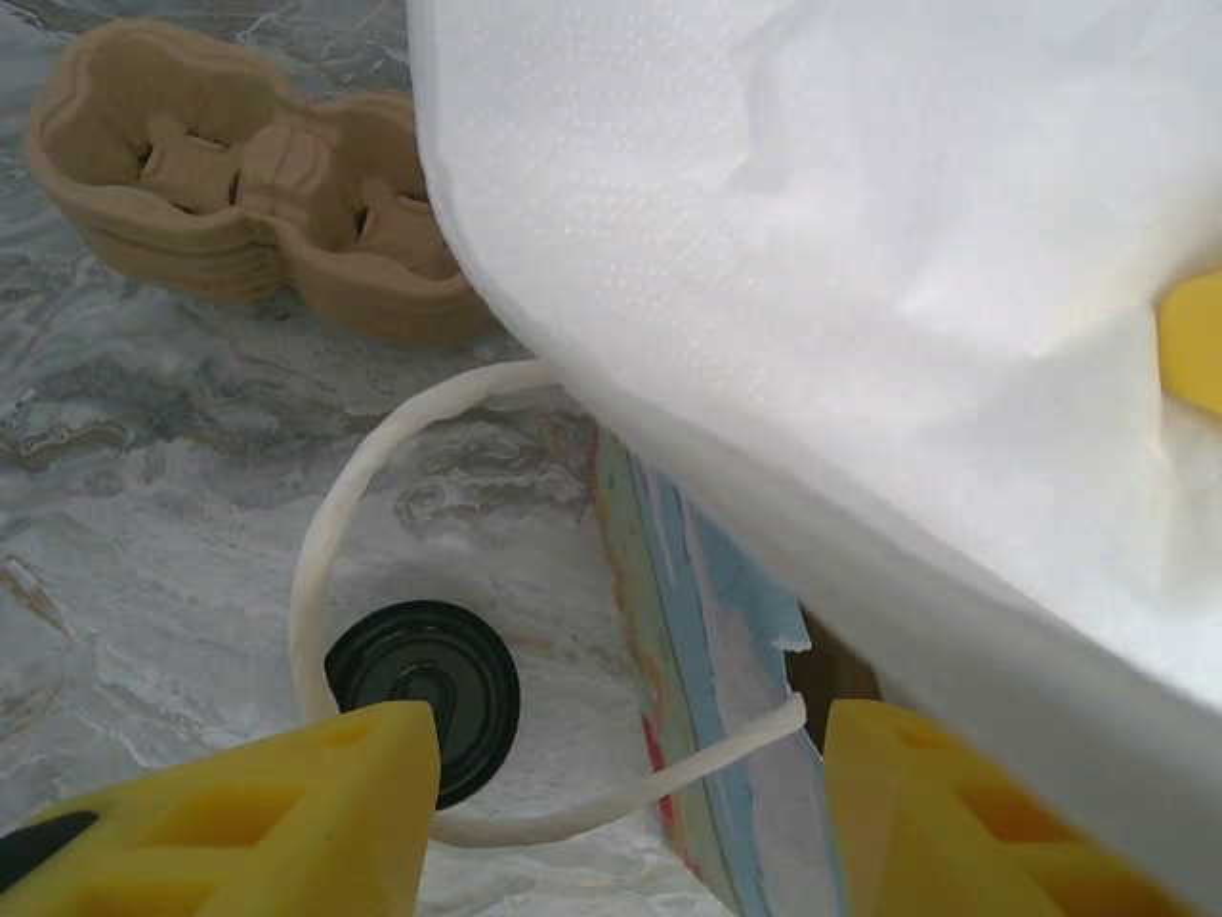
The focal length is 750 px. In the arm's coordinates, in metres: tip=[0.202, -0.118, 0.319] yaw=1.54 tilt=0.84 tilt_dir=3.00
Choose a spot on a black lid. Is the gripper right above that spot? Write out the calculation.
Black lid: pixel (417, 650)
Going straight down, the gripper lands at: (553, 756)
Error right in the image ~ -0.065 m
Error up in the image ~ 0.044 m
Image right, in the arm's axes = (cos(yaw), sin(yaw)) = (cos(1.54), sin(1.54)) = (0.031, 1.000)
Image up, in the arm's axes = (-sin(yaw), cos(yaw)) = (-1.000, 0.031)
Move = error right * image right + error up * image up = -0.065 * (0.031, 1.000) + 0.044 * (-1.000, 0.031) = (-0.046, -0.064) m
New position = tip + move = (0.202, -0.118) + (-0.046, -0.064) = (0.156, -0.182) m
Distance to move = sqrt((-0.046)**2 + (-0.064)**2) = 0.079 m
Lined up (within 0.02 m)? 0.079 >= 0.02, so no
